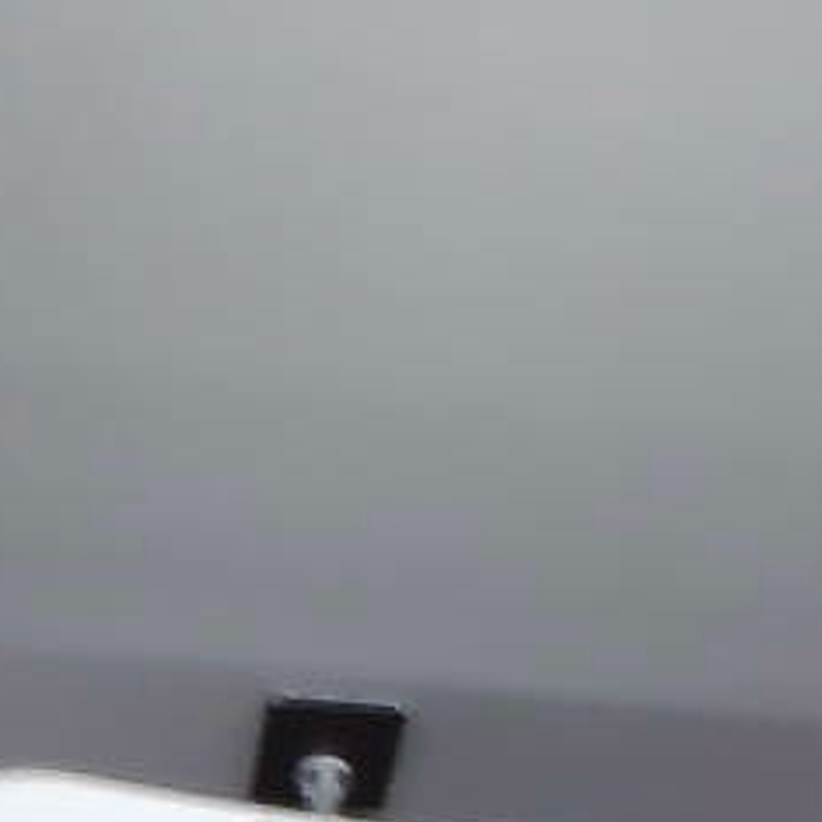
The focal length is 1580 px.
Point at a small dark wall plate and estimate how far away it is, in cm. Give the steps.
Location: (358, 732)
Edges: (260, 746), (392, 762)
Size in the image = √((392 − 260)² + (762 − 746)²) = 133 px
Actual size ≈ 8.4 cm
Depth = focal length × actual size / size in the image = 1580 × 8.4 / 133 = 99.8 cm
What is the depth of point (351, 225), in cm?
82.9
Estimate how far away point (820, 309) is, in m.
0.880
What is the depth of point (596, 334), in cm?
87.5
